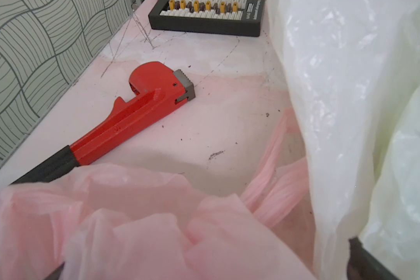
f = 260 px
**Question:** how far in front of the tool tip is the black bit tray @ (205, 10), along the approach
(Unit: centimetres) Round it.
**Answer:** 29

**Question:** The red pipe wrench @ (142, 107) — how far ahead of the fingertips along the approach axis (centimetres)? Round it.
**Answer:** 15

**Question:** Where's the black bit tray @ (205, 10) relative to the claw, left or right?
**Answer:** left

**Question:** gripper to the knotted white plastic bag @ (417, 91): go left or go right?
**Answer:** right

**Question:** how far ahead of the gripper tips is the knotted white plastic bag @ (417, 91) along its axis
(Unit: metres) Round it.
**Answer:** 0.03

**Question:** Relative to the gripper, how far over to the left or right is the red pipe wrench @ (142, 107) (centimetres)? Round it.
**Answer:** left by 7

